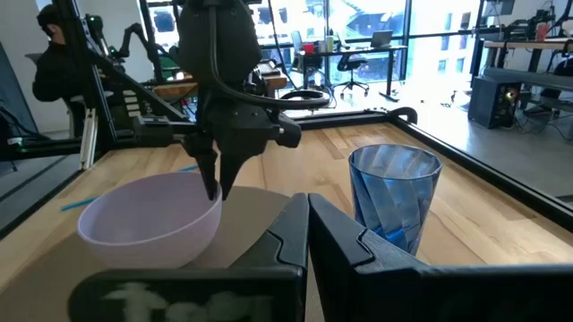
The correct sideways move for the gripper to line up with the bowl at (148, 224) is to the left.
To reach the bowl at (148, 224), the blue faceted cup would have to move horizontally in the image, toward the left.
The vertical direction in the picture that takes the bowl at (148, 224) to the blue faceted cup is up.
